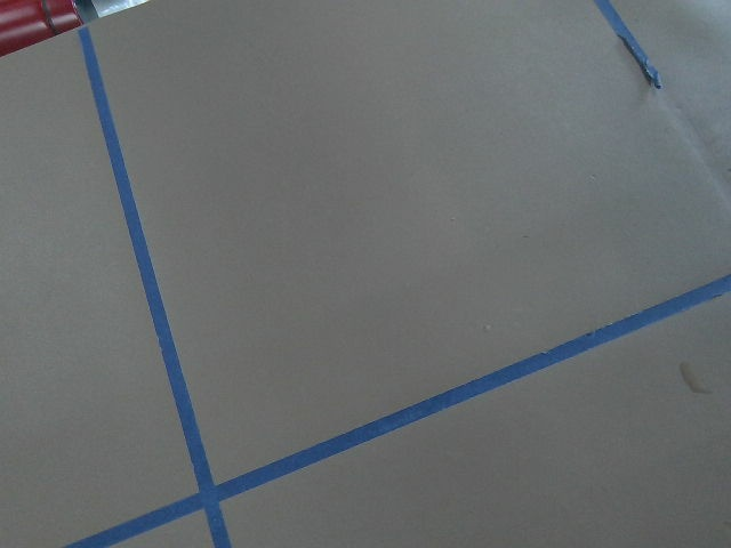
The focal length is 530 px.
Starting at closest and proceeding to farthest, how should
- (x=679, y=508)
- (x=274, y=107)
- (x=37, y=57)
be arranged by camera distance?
(x=679, y=508), (x=274, y=107), (x=37, y=57)

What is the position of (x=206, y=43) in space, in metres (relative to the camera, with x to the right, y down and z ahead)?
(-0.132, -0.193, 0.440)

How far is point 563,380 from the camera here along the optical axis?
342 millimetres

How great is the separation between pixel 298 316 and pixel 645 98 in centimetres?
30.2

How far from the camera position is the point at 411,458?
1.102ft

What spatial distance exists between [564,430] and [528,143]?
0.204 meters

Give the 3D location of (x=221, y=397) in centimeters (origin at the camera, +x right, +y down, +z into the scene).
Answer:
(-9.7, 8.1, 35.6)

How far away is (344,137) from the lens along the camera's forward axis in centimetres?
40.5

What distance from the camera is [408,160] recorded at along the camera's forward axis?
1.296 feet

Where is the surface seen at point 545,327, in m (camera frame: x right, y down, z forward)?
(0.119, 0.033, 0.352)

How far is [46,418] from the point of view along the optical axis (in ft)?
1.184

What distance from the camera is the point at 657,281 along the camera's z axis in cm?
35.5

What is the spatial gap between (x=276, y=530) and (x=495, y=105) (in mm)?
333

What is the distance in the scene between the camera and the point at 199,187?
0.402 m

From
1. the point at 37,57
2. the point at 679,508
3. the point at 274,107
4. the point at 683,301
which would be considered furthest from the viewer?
the point at 37,57

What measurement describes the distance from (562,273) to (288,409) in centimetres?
20.6

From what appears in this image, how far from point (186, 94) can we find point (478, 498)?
36.8cm

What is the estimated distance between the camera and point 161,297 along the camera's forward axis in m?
0.380

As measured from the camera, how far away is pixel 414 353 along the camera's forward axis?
0.354 metres

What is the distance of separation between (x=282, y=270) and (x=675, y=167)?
0.947 feet

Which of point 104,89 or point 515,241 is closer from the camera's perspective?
point 515,241

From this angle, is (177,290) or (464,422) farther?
(177,290)

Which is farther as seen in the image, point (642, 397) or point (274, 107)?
point (274, 107)
